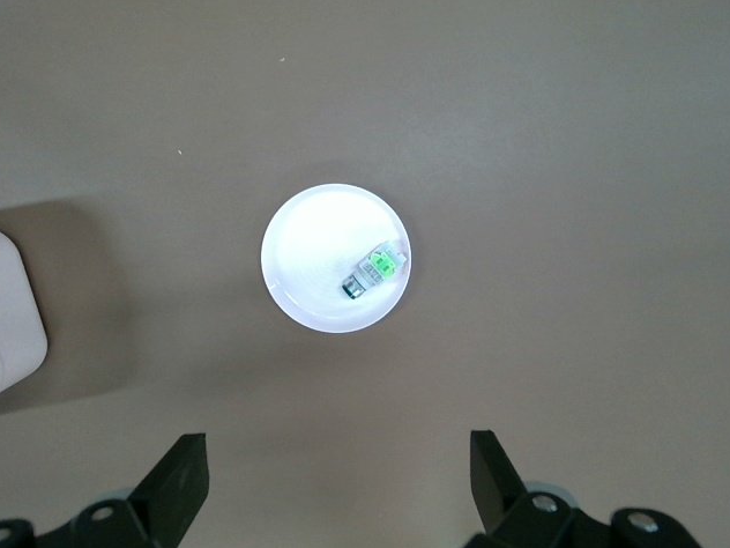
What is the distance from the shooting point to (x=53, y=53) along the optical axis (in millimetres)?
533

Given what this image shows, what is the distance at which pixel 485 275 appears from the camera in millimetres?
568

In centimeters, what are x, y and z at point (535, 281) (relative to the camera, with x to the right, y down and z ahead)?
(21.8, 1.0, 56.8)

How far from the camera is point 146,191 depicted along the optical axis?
0.555m

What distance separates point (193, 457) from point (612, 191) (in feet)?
1.879

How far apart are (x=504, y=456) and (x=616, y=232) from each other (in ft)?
1.714

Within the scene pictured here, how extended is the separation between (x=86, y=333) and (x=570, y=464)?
67.0 centimetres

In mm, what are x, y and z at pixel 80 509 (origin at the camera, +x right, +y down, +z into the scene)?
(-395, 326, 615)

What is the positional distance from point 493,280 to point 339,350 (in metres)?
0.219

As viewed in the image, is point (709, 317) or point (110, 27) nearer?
point (110, 27)

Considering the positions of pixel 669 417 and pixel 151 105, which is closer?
pixel 151 105

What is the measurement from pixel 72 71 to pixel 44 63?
33 millimetres

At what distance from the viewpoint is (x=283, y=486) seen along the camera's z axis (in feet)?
2.000

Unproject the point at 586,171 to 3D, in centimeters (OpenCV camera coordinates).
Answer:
(27.4, -12.6, 54.8)

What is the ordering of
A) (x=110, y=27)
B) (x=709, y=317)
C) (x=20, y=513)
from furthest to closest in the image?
1. (x=20, y=513)
2. (x=709, y=317)
3. (x=110, y=27)

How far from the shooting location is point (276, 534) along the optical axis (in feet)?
2.034

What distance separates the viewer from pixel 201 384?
1.935 feet

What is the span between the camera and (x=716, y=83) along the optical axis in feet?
1.746

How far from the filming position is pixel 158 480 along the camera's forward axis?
0.118m

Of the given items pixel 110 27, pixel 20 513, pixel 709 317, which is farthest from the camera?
pixel 20 513

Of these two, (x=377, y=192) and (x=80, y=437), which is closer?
(x=377, y=192)

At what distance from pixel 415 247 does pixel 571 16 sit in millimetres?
328

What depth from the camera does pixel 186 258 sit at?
0.567m
